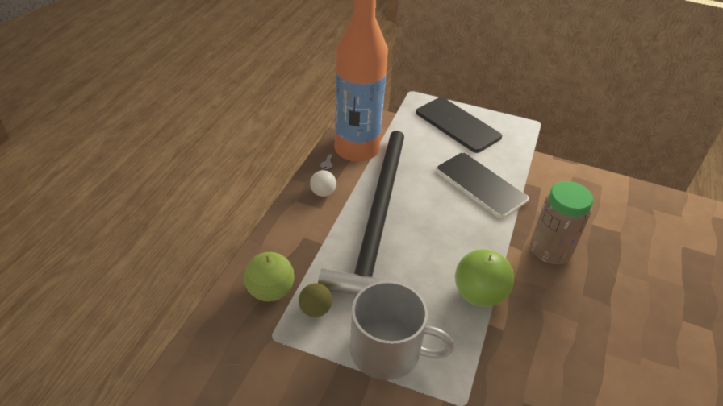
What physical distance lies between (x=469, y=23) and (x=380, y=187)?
1.681 feet

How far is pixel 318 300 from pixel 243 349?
108 millimetres

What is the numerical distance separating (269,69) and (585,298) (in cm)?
193.1

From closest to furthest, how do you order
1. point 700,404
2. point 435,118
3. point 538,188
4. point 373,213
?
point 700,404 < point 373,213 < point 538,188 < point 435,118

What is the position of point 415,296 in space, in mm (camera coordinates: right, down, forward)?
(64, 112, 734)

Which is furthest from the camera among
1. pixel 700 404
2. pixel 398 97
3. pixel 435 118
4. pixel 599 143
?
pixel 398 97

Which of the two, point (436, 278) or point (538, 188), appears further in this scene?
point (538, 188)

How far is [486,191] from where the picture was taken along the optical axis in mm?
968

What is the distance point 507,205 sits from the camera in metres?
0.948

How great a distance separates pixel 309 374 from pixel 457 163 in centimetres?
44.5

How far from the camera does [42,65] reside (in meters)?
2.460

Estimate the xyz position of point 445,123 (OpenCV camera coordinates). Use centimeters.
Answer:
(14.8, -14.0, 109.0)

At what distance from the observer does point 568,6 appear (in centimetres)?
117.0

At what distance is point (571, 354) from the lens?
0.772m

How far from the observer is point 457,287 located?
80.7 cm

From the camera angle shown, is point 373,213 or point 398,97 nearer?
point 373,213

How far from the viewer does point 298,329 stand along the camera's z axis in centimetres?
77.9

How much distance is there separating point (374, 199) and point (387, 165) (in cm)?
7.7

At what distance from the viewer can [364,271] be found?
32.21 inches

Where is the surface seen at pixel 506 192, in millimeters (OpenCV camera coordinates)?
(226, -16, 967)

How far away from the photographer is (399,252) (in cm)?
87.9

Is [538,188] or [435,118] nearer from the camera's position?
[538,188]

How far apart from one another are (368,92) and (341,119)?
0.072 metres
